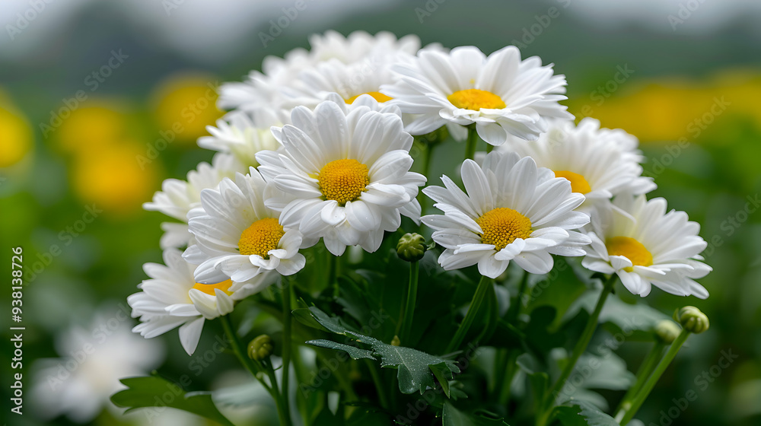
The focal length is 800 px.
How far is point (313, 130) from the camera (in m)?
0.22
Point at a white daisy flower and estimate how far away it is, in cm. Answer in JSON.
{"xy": [479, 93], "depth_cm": 24.6}
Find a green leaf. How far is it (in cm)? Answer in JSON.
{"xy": [389, 355], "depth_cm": 20.5}
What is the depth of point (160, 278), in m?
0.24
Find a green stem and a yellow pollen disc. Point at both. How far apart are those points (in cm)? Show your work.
Green stem: at (579, 345), depth ≈ 25.1 cm
Yellow pollen disc: at (476, 100), depth ≈ 24.3 cm
Difference across the image ≈ 8.3 cm
Depth difference = 25.1 - 24.3 = 0.8 cm
Total distance = sqrt(difference across the image^2 + depth difference^2) = sqrt(8.3^2 + 0.8^2) = 8.3 cm
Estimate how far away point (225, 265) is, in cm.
21.2
